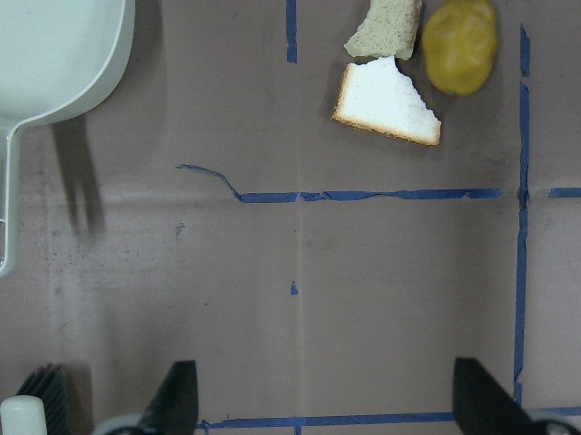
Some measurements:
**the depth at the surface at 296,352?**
44.5 centimetres

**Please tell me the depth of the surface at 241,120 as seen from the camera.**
42.6 centimetres

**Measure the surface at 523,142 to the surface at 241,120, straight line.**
29.0 centimetres

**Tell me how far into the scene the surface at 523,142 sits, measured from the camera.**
43.5 centimetres

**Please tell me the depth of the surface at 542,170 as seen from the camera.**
43.7 centimetres

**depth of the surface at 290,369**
44.6 centimetres

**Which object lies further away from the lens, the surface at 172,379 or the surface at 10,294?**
the surface at 10,294

